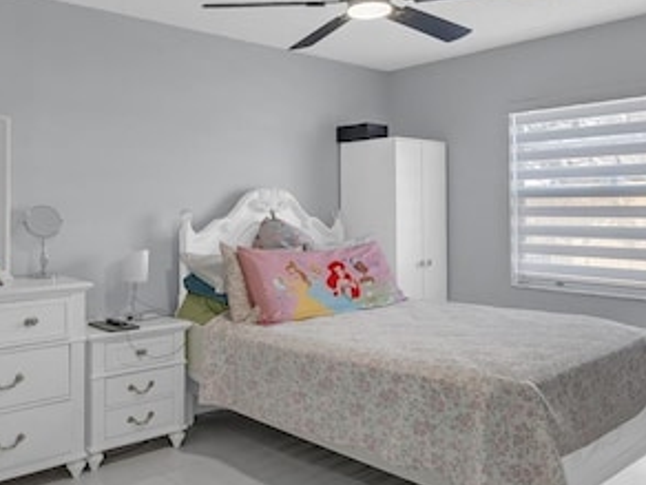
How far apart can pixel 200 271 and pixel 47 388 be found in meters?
1.13

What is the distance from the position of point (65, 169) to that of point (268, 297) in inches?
52.5

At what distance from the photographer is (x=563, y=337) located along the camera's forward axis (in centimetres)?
314

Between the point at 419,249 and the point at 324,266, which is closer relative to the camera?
the point at 324,266

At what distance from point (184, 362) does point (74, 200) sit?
1095mm

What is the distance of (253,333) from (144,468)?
87cm

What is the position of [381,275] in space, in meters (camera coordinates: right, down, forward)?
(0.33, 0.19, 4.04)

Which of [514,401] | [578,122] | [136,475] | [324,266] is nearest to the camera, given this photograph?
[514,401]

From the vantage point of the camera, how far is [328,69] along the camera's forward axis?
4.98 metres

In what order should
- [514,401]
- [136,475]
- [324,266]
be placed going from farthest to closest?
[324,266] > [136,475] > [514,401]

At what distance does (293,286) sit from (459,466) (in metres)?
1.35

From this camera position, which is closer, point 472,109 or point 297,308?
point 297,308

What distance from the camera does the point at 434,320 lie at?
3.55 m

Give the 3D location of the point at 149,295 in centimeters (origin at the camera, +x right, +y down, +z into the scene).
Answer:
(-107, 32, 385)

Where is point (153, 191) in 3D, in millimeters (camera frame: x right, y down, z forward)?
(-1049, -313, 3836)

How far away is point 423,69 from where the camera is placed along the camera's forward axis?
5.27 metres

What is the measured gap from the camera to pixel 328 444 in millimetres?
2966

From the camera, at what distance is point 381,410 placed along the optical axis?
2747mm

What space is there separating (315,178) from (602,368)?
2.55 meters

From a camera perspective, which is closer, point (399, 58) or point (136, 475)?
point (136, 475)

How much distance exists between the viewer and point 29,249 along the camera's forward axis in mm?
3274

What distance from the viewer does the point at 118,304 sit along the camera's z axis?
368 centimetres

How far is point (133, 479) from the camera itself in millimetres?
3106
